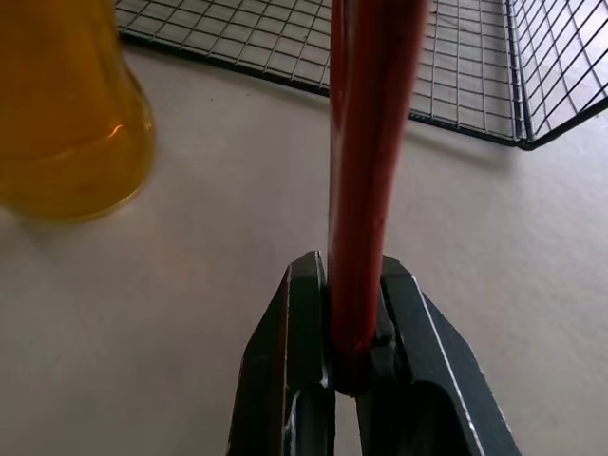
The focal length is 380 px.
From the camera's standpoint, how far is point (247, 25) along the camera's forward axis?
191mm

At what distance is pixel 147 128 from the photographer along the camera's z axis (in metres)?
0.143

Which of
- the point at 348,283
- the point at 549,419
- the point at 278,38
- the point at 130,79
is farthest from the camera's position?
the point at 278,38

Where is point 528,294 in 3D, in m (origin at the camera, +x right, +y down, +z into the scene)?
(0.086, 0.025, 0.140)

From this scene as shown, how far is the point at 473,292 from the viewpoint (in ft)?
0.449

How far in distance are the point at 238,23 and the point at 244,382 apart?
0.186 meters

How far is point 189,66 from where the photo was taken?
0.171 m

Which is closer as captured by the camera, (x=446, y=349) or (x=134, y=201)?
(x=446, y=349)

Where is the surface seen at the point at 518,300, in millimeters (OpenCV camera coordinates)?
(81, 27, 138)

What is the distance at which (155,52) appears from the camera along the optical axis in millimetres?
172

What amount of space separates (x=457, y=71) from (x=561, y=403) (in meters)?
0.159

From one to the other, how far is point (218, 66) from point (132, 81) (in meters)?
0.042

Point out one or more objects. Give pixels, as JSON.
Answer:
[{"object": "red bottle opener", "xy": [366, 142]}]

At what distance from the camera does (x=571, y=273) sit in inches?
5.82

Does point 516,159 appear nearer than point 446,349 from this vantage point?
No

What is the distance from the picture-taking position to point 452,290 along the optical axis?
0.136 metres

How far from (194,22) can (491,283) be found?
18.1cm

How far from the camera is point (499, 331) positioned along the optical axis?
13.0 cm
